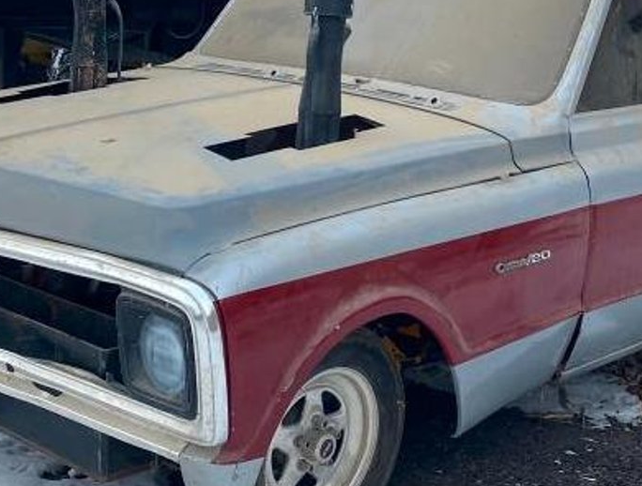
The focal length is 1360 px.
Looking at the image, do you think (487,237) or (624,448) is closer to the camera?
(487,237)

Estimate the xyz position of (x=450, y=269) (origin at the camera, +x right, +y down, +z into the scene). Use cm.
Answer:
(36, 7, 371)

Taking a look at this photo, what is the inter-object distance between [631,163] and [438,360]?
1018mm

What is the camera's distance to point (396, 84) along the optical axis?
4409 mm

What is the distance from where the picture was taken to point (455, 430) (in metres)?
3.99

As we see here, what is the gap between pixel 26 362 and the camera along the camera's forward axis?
347 centimetres

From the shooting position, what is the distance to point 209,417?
3.16 metres

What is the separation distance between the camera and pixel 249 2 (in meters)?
5.16

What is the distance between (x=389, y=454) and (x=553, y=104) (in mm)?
1238

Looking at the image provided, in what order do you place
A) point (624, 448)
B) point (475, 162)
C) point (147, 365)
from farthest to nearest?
point (624, 448) → point (475, 162) → point (147, 365)

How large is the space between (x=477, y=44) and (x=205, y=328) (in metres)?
1.80

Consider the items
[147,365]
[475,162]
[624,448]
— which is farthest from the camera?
[624,448]

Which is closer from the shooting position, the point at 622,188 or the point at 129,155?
the point at 129,155

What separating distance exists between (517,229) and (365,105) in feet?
2.12

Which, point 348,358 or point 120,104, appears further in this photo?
point 120,104

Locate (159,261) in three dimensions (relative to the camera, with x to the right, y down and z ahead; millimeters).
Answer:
(-373, 42, 3163)

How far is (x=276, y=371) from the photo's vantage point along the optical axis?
10.7 ft

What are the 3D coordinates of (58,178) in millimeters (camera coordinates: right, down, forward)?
(-657, -162, 3435)

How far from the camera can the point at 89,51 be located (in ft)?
15.2

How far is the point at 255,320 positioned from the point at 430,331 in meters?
0.74

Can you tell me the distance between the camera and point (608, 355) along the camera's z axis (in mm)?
4537

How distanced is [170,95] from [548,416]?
177cm

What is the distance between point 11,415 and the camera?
3.64m
